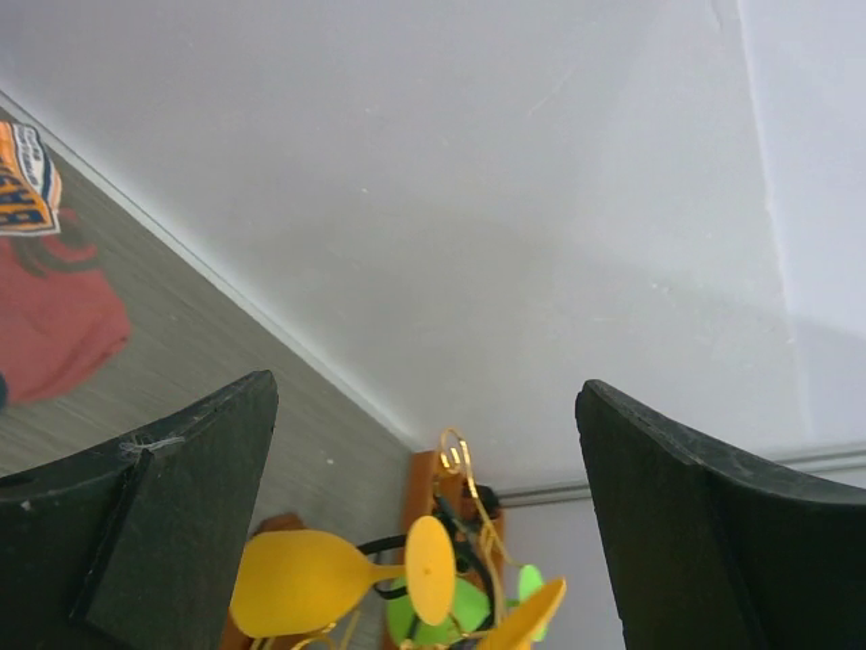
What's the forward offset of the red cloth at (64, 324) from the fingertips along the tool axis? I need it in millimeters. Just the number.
210
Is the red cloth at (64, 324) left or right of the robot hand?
left
